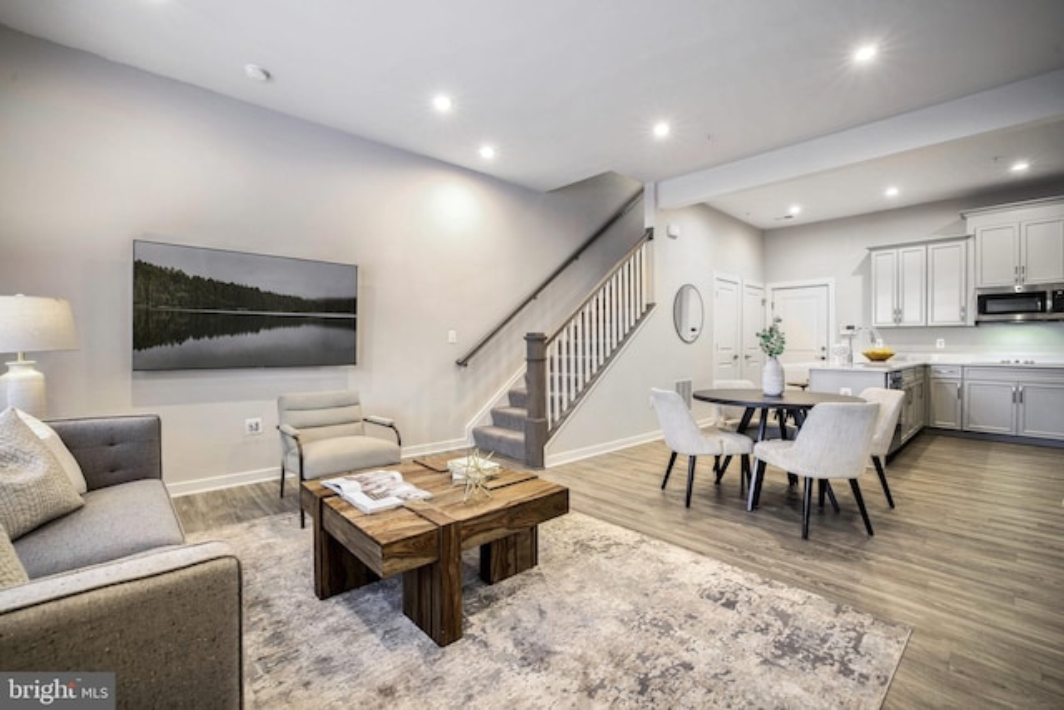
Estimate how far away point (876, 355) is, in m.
5.385
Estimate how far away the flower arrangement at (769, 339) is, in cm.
373.9
